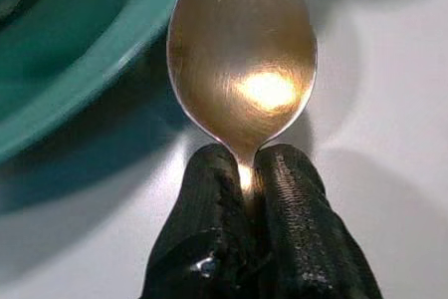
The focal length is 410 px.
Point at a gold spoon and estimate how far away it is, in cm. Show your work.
Location: (242, 36)
Edges: (168, 25), (308, 99)
Size in pixels = √((308 - 168)² + (99 - 25)²) = 158 px
Real size ≈ 4.4 cm
Depth = focal length × real size / size in pixels = 410 × 4.4 / 158 = 11.4 cm
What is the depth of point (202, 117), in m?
0.107
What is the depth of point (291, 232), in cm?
6.7
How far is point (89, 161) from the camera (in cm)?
12.4
